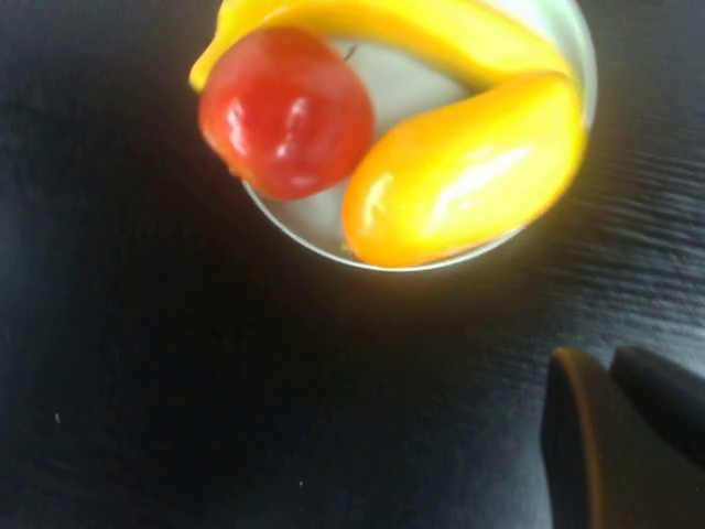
Input: Which object lies further away from the lens, the apple @ x=284, y=110 or the point at x=107, y=389? Answer in JSON.
Output: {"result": "point at x=107, y=389"}
Input: Work out whether the point at x=562, y=444 or the point at x=396, y=277 is the more distant one. Answer in JSON.
Output: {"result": "point at x=396, y=277"}
Input: Estimate how far from the lens the point at x=496, y=261 is. In centimeters, please. Answer in JSON.
Output: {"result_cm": 30.8}
